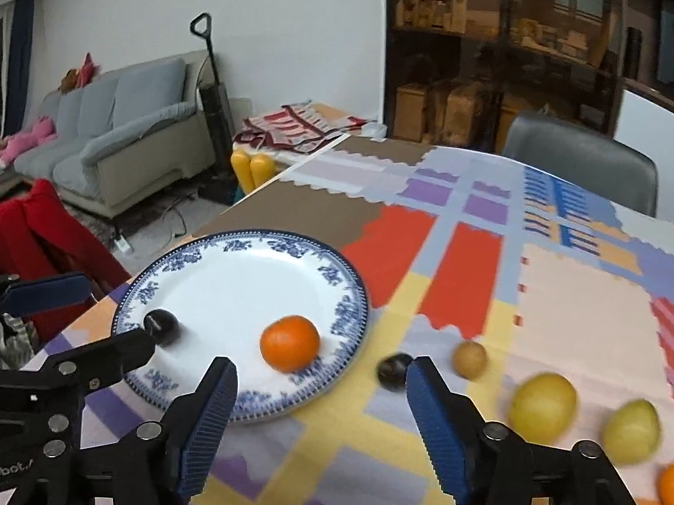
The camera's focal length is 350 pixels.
If the small brownish round fruit located at (471,358) is dragged toward the small orange located at (289,343), which side of the small brownish round fruit located at (471,358) trails, left or right?
Answer:
Right
Which side should I shove the blue-rimmed white plate located at (230,285) from, left or right, so it slides out of the frame across the more distant side edge?
Answer:
Left
Suppose a fan blew on the small brownish round fruit located at (471,358) from the side that faces the centre of the picture. Which way would it get pushed, right or left?
Answer:
Right
Pushing it toward the image centre, which direction does the blue-rimmed white plate located at (230,285) go: left or right?
Answer:
Right
